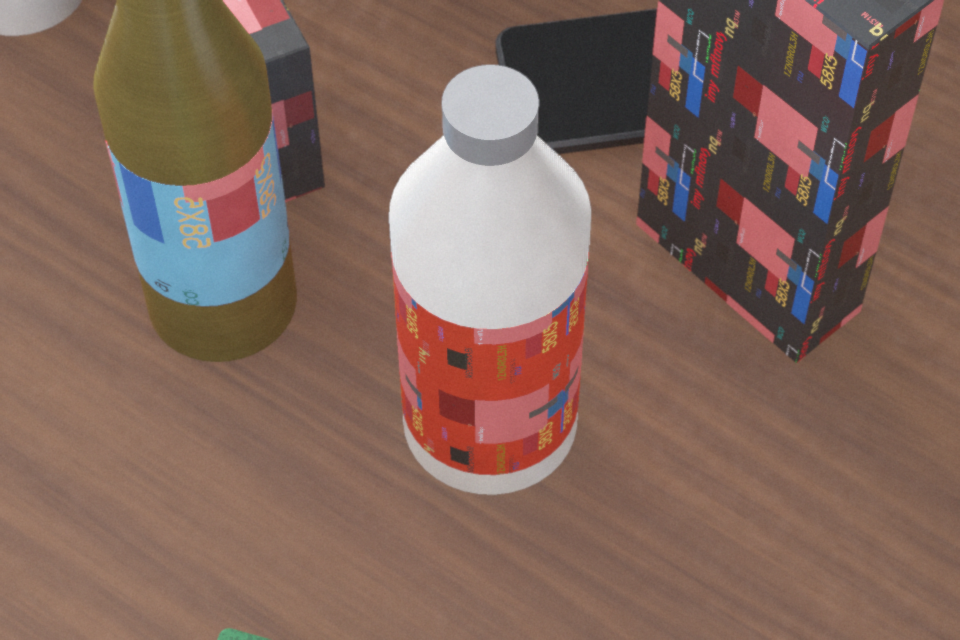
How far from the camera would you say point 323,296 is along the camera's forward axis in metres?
0.840

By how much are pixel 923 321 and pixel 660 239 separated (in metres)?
0.110

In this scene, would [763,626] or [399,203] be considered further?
[763,626]

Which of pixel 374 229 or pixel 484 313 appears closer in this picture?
pixel 484 313

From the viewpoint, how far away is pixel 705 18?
0.727 m

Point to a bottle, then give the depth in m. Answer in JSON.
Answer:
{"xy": [490, 290], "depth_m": 0.677}

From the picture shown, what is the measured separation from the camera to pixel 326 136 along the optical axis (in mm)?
885

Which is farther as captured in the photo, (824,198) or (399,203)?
(824,198)

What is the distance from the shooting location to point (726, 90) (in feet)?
2.441

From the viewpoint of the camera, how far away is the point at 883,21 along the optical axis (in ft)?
2.196

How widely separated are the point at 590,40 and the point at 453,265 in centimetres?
25.6

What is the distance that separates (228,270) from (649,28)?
0.240 m

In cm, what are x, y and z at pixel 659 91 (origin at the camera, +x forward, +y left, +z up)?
(78.1, -6.7, 8.6)

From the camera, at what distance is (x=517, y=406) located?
738 millimetres

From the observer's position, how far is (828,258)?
766 millimetres

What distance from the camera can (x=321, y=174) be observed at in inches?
33.89

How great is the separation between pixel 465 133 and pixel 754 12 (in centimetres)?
12.3

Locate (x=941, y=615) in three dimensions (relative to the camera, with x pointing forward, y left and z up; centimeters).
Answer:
(76.1, -16.9, -10.8)
